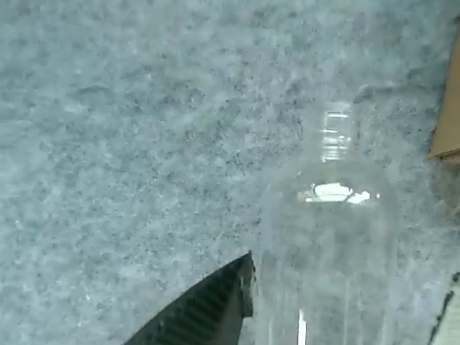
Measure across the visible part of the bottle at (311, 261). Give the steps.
True span ≈ 4.9 cm
Edges: (259, 258), (394, 267)
Span in pixels = √((394 − 259)² + (267 − 258)²) = 135 px
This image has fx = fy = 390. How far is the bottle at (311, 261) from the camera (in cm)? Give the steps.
Depth = focal length × true span ÷ span in pixels = 390 × 4.9 ÷ 135 = 14.2 cm
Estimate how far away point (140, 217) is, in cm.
15.0
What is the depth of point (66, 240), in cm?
15.3
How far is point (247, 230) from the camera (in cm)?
14.6
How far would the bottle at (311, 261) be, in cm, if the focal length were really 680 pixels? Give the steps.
Depth = focal length × true span ÷ span in pixels = 680 × 4.9 ÷ 135 = 24.7 cm
